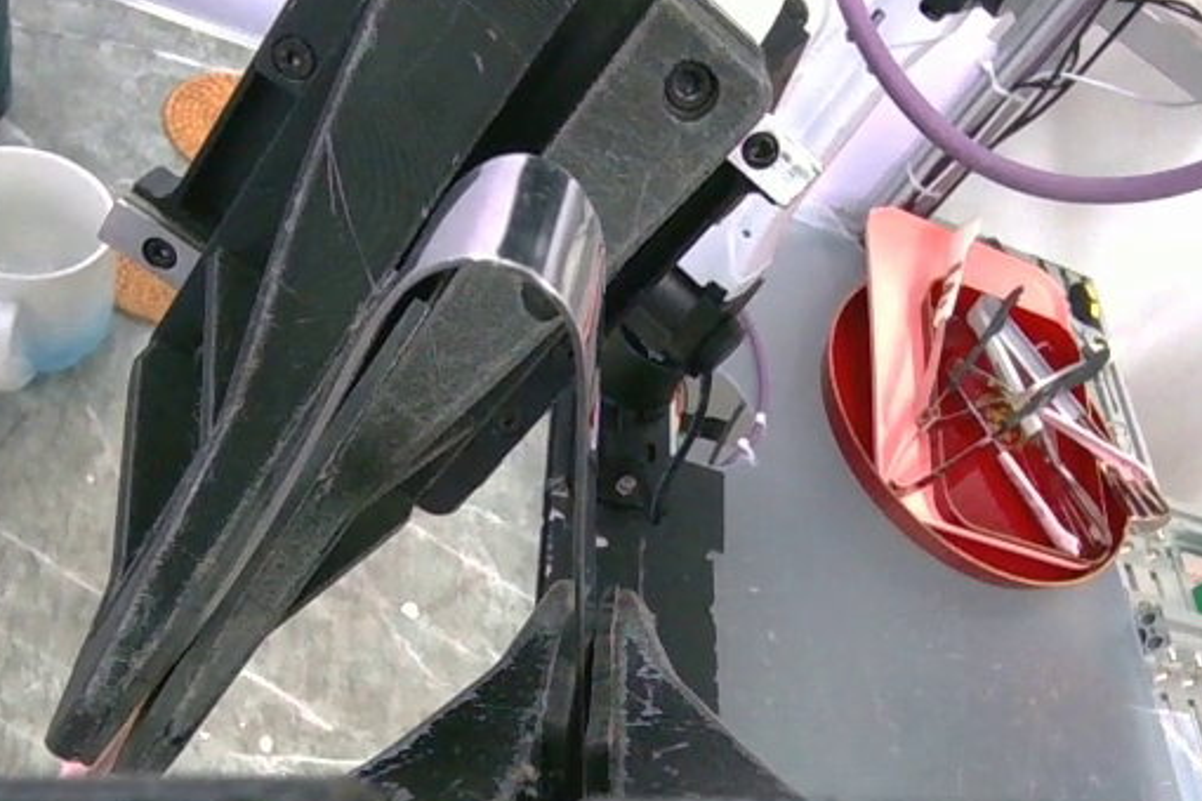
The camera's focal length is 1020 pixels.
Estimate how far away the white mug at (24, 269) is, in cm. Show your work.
True span ≈ 11.5 cm
Opposite edges: (1, 148), (44, 372)
Span in the image = √((44 − 1)² + (372 − 148)²) = 228 px
Distance = focal length × true span ÷ span in the image = 1020 × 11.5 ÷ 228 = 51.4 cm
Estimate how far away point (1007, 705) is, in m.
0.721
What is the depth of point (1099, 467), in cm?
85.1
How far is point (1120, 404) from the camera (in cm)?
99.8
